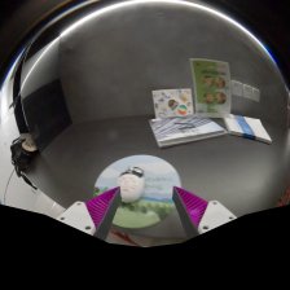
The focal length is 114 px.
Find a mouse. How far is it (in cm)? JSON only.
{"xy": [132, 185], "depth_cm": 22.4}
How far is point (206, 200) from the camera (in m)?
0.20
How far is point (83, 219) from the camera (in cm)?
6.7
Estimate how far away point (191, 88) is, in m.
0.53
